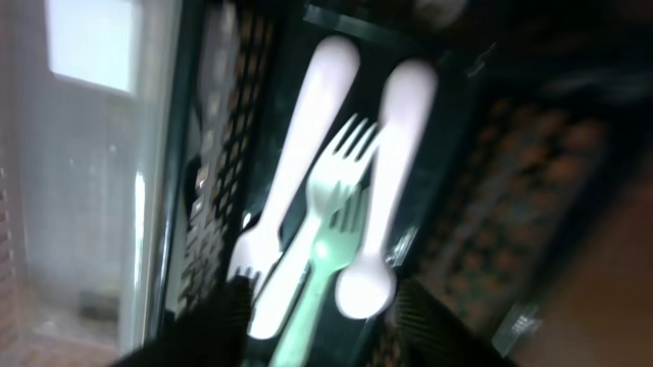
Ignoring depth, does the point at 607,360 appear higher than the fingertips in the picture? No.
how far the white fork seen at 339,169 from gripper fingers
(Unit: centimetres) 9.0cm, roughly.
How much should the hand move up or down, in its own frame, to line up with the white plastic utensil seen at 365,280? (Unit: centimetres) Move 6.6cm down.
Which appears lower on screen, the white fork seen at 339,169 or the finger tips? In the photo, the finger tips appear lower than the white fork seen at 339,169.
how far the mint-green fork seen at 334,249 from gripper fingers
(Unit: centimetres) 9.5cm, roughly.
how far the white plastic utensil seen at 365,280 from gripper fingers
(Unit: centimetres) 11.1cm, roughly.
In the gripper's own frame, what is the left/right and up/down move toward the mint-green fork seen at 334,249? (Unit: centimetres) Go 0.6cm right and 4.3cm down.
